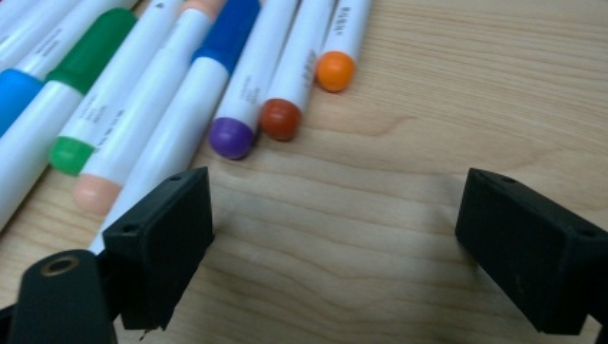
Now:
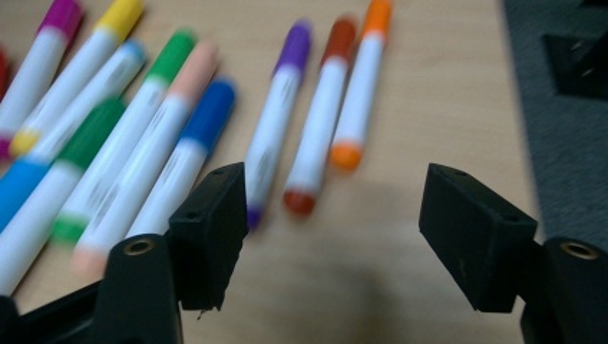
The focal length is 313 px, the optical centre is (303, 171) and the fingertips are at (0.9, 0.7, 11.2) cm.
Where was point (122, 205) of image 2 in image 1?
[132, 132]
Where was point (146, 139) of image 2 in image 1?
[160, 59]
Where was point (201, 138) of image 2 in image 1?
[219, 57]
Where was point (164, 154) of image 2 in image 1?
[179, 75]
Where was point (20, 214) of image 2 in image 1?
[10, 135]
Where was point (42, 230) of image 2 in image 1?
[39, 152]
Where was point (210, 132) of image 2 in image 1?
[229, 49]
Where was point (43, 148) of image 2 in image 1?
[38, 57]
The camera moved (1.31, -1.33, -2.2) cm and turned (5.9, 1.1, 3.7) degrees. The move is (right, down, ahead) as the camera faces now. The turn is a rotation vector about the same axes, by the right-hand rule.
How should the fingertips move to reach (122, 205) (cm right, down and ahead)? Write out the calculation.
Same point in image 1: (132, 132)
Lens distortion: small
Corrected for the turn = (132, 132) rotated by (-5.9, -1.1, -3.7) degrees = (124, 175)
Parallax in y = 175 - 205 = -30 px
Pixels from centre = 175 - 171 = 4 px
Depth = (focal length * move down - pixels from centre * move ahead) / parallax = (313 * (-1.33) - 4 * (-2.2)) / (-30) = (-416.29 - (-8.8)) / (-30) = -407.49 / (-30) = 13.6 cm
Right of the camera = (x - centre x) * depth / focal length = (122 - 303) * 13.6 / 313 = -7.9 cm
Down from the camera = (y - centre y) * depth / focal length = (205 - 171) * 13.6 / 313 = 1.5 cm
From the fingertips = (right, down, depth) - fingertips = (-7.9, 1.5, 13.6) - (0.9, 0.7, 11.2) = (-8.8, 0.8, 2.4) cm
Between the fingers? no
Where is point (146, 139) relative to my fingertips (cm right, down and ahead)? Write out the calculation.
Same point in image 1: (160, 59)
Lens distortion: small
Corrected for the turn = (160, 59) rotated by (-5.9, -1.1, -3.7) degrees = (151, 103)
Parallax in y = 103 - 139 = -36 px
Pixels from centre = 103 - 171 = -68 px
Depth = (focal length * move down - pixels from centre * move ahead) / parallax = (313 * (-1.33) - (-68) * (-2.2)) / (-36) = (-416.29 - 149.6) / (-36) = -565.89 / (-36) = 15.7 cm
Right of the camera = (x - centre x) * depth / focal length = (146 - 303) * 15.7 / 313 = -7.9 cm
Down from the camera = (y - centre y) * depth / focal length = (139 - 171) * 15.7 / 313 = -1.6 cm
From the fingertips = (right, down, depth) - fingertips = (-7.9, -1.6, 15.7) - (0.9, 0.7, 11.2) = (-8.8, -2.3, 4.5) cm
Between the fingers? no
